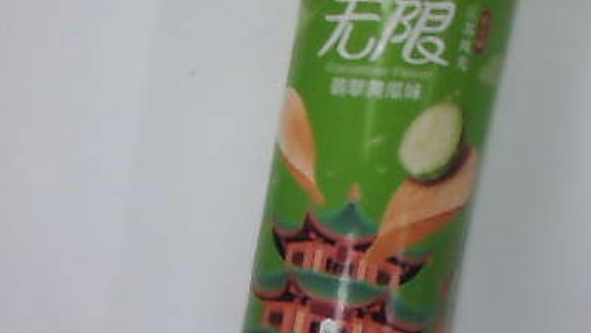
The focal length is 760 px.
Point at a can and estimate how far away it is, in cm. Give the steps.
Location: (390, 111)
Edge pixels: (282, 104), (484, 141)
Size in the image = sqrt((484 - 282)^2 + (141 - 104)^2) = 205 px
True size ≈ 6.1 cm
Depth = focal length * true size / size in the image = 760 * 6.1 / 205 = 22.6 cm
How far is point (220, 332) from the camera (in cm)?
29.4
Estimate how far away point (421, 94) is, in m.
0.21
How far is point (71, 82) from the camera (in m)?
0.30
